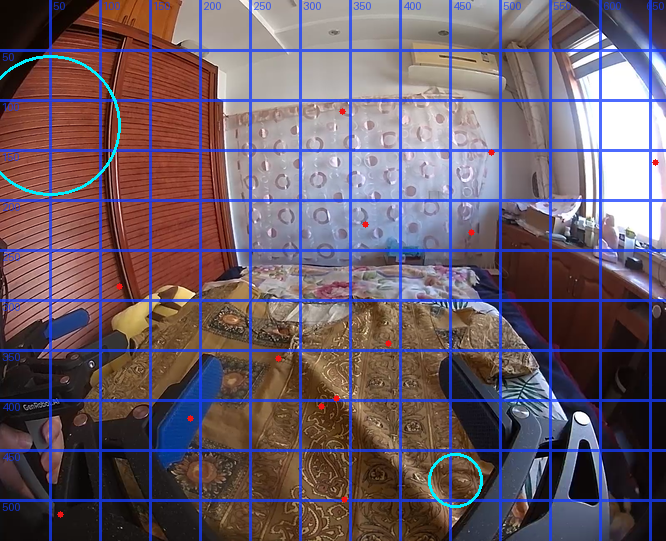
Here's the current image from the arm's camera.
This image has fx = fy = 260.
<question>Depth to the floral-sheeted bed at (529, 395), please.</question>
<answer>Its depth is about 24.2 cm.</answer>
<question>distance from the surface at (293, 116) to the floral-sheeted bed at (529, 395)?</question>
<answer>It comes to 237.6 cm.</answer>
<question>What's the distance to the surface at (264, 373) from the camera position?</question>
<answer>37.1 cm.</answer>
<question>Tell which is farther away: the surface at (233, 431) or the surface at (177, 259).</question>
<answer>My answer is the surface at (177, 259).</answer>
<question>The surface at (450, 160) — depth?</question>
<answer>Estimated at 178.2 cm.</answer>
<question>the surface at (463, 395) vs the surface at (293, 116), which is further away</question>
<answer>The surface at (293, 116), it's more distant.</answer>
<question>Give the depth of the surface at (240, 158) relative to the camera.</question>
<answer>Depth: 209.5 cm.</answer>
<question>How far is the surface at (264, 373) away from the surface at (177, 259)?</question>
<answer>It's about 94.6 cm.</answer>
